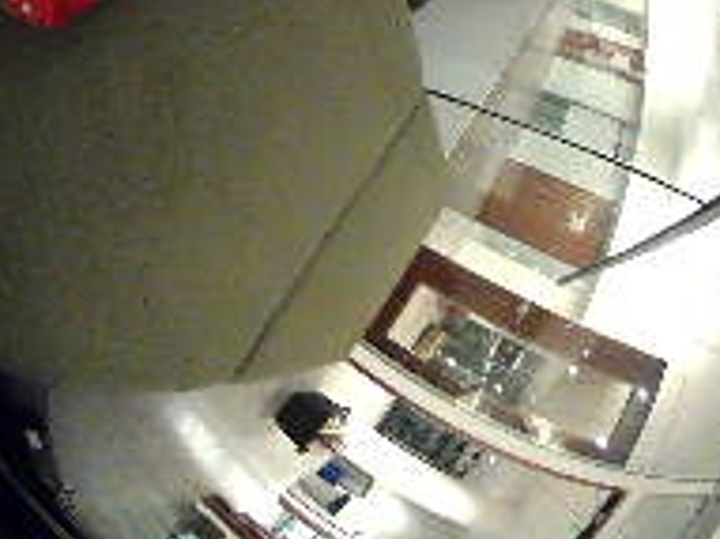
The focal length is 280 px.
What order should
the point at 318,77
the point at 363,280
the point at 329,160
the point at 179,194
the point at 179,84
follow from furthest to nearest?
the point at 363,280 > the point at 329,160 > the point at 318,77 > the point at 179,194 > the point at 179,84

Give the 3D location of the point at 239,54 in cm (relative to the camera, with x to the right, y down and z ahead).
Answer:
(-13.3, -19.6, 22.2)

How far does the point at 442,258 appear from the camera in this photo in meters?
2.03

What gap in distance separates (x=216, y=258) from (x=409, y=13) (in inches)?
18.50

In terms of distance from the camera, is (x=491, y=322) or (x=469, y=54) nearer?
(x=491, y=322)

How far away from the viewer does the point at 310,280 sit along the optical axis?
58.2 cm

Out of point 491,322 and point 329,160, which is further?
point 491,322

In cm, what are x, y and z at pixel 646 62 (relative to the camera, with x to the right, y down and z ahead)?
(345.5, -220.0, 164.4)

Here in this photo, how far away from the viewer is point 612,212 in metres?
1.70

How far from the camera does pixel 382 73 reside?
38.0 cm

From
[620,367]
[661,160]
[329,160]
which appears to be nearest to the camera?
[329,160]

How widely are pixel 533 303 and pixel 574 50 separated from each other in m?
3.15

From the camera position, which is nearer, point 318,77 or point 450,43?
point 318,77

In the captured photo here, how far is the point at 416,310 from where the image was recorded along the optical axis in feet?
6.54

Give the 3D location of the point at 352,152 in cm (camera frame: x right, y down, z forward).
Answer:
(-1.7, -19.1, 45.2)

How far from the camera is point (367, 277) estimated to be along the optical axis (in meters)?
0.81

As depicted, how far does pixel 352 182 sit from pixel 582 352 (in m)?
1.93

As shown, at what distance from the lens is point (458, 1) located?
237.9 cm

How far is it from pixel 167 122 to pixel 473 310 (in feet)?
6.37

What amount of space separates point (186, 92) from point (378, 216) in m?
0.49

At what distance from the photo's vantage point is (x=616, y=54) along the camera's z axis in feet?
5.94

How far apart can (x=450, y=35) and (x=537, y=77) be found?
1105 mm

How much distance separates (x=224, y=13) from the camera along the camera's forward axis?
0.18m
